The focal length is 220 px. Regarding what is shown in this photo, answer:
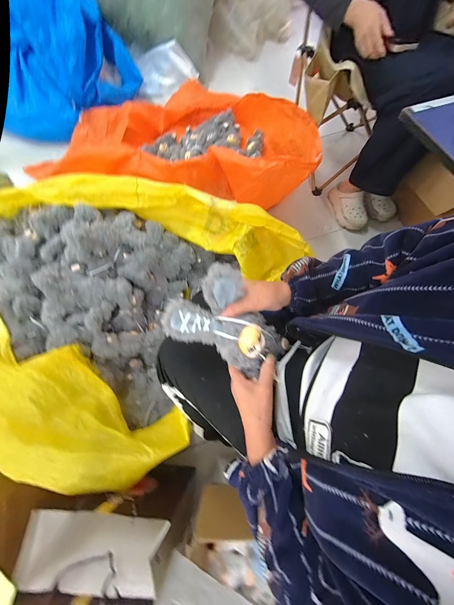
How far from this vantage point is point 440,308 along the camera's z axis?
0.617 feet

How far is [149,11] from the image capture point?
1.157 meters

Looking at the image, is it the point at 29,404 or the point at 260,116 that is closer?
the point at 29,404

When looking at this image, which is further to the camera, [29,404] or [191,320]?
[29,404]

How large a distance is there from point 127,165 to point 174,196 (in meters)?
0.372

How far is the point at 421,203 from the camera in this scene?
86.5 cm

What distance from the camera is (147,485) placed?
54.9 cm

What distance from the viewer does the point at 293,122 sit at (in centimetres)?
99.9

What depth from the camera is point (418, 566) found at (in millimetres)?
130

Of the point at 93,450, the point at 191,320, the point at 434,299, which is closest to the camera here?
the point at 434,299

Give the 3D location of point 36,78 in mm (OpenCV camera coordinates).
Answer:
(-922, -1087, 1048)

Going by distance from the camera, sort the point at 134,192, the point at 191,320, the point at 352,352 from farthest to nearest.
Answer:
the point at 134,192 > the point at 191,320 > the point at 352,352

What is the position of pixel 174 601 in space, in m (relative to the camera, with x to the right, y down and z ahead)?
(-0.079, 0.450, 0.325)

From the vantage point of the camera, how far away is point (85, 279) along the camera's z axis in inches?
25.82

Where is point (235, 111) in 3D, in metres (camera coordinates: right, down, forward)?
(0.046, -1.014, 1.146)

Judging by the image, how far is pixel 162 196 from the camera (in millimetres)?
705

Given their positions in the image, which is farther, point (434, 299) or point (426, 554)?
point (434, 299)

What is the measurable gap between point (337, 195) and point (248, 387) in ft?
3.319

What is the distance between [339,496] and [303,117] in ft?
4.015

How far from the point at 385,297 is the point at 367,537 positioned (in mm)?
206

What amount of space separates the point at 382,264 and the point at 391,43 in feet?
2.523

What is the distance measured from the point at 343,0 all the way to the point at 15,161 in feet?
5.684

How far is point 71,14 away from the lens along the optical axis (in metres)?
0.988
